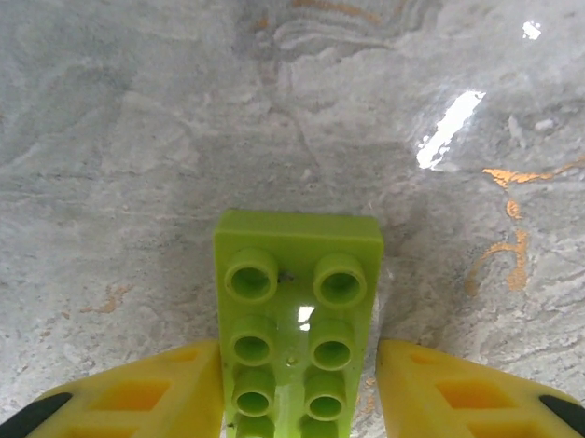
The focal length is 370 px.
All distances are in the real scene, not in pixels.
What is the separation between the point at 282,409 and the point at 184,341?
2.9cm

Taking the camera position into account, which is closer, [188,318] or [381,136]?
[381,136]

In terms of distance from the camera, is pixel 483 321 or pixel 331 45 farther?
pixel 483 321

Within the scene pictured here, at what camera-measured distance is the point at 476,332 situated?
0.283ft

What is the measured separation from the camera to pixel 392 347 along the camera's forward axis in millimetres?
82

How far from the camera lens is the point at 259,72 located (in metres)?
0.063

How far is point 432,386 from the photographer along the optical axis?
66 mm

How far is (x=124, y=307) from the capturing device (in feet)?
0.288

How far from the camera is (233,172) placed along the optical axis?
0.234 ft

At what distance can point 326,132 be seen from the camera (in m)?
0.067

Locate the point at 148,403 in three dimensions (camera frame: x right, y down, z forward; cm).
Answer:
(-2.8, 3.7, 7.2)

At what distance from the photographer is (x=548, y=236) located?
0.074m

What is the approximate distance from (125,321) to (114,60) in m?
0.060

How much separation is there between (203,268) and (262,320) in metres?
0.018

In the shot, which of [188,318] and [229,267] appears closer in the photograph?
[229,267]

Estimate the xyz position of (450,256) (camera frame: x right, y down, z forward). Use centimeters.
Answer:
(3.4, 0.8, 7.7)

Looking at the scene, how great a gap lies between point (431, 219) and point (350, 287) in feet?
0.072

